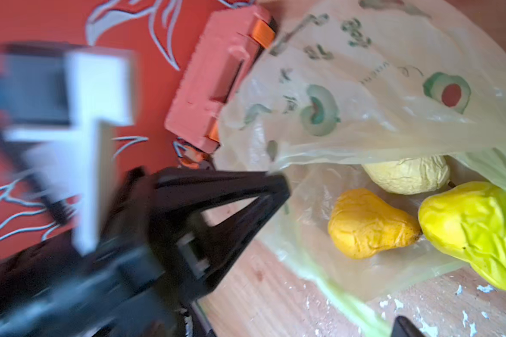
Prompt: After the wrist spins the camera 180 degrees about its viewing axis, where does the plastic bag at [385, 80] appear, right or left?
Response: left

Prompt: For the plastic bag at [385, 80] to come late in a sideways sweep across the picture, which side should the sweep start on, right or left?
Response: left

